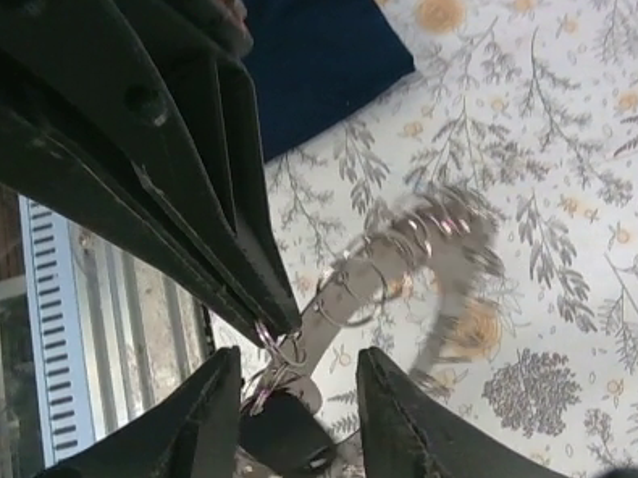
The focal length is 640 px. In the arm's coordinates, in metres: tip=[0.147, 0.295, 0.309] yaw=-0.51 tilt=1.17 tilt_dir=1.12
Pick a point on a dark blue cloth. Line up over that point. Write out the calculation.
Dark blue cloth: pixel (327, 54)
Spot straight below the gripper: (366, 432)
Offset right in the image ≈ -0.021 m
Offset up in the image ≈ 0.281 m
Image right, in the arm's axes = (cos(yaw), sin(yaw)) = (cos(-0.51), sin(-0.51)) = (0.873, -0.488)
Image up, in the arm's axes = (-sin(yaw), cos(yaw)) = (0.488, 0.873)
Move = offset right * image right + offset up * image up = -0.021 * (0.873, -0.488) + 0.281 * (0.488, 0.873) = (0.119, 0.256) m
Goal = tip + move = (0.147, 0.295) + (0.119, 0.256) = (0.266, 0.551) m
Distance to move = sqrt(0.119^2 + 0.256^2) = 0.282 m
Lined up before moving (within 0.02 m)? 0.282 >= 0.02, so no
